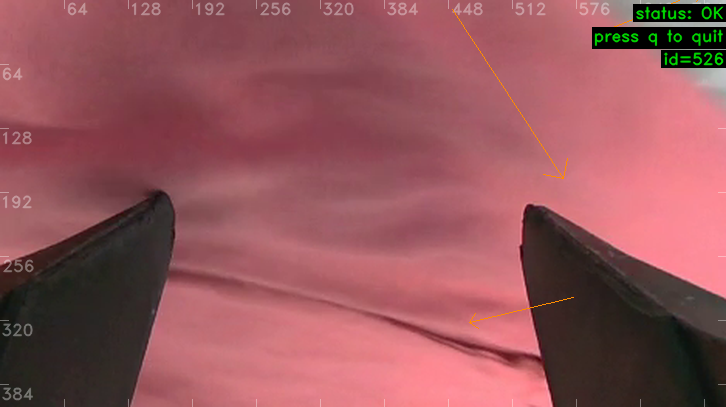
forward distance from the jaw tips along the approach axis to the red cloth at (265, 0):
33 mm
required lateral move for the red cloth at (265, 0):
left
